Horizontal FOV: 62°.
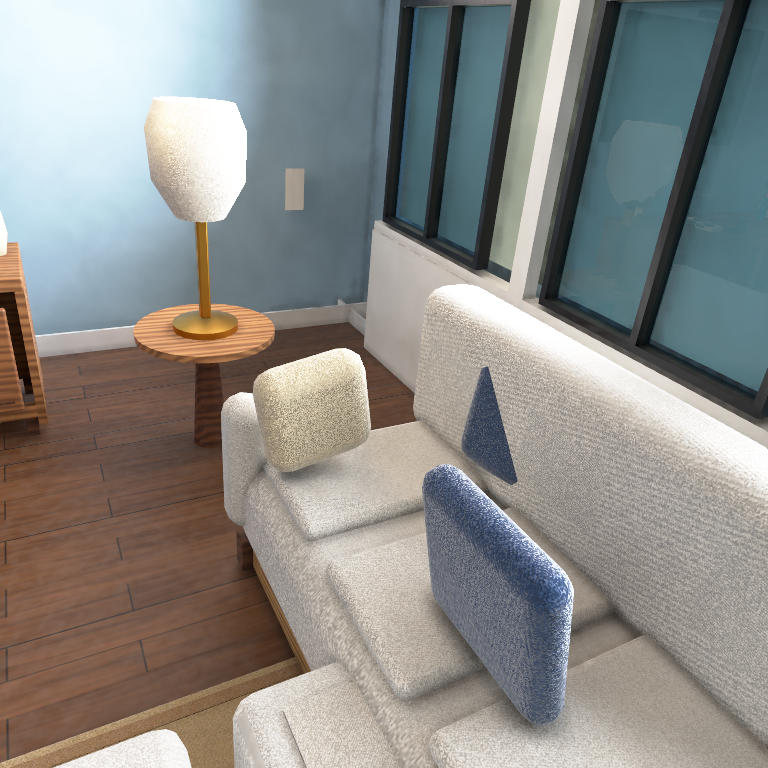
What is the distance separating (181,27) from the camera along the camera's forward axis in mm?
3476

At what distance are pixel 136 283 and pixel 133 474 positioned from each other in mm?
1627

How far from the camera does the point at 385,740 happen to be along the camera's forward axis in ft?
4.42

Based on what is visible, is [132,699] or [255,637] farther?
[255,637]

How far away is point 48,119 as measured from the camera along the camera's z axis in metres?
3.38

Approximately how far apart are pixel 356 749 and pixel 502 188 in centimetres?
236.9

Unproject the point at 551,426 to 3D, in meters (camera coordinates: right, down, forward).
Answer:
(0.456, 0.116, 1.737)

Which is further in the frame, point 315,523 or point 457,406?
point 457,406

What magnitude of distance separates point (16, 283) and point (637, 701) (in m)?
2.64

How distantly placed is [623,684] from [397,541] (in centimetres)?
65.2

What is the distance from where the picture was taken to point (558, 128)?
7.978 feet

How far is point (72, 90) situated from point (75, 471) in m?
2.05

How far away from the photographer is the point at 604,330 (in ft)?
7.73

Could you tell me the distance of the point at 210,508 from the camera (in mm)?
2624

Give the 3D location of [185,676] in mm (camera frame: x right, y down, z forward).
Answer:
(-599, 883, 1925)

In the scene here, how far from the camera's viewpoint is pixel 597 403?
159.5cm

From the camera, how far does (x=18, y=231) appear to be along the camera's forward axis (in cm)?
354.4

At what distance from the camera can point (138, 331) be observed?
2721mm

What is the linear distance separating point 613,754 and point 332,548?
83.7cm

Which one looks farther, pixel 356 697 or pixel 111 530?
pixel 111 530

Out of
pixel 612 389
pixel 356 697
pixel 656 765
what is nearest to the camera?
pixel 656 765

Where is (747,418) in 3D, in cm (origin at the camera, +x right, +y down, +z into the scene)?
(109.9, 10.4, 192.8)

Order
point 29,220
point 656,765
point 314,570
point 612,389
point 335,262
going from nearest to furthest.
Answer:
point 656,765 → point 612,389 → point 314,570 → point 29,220 → point 335,262
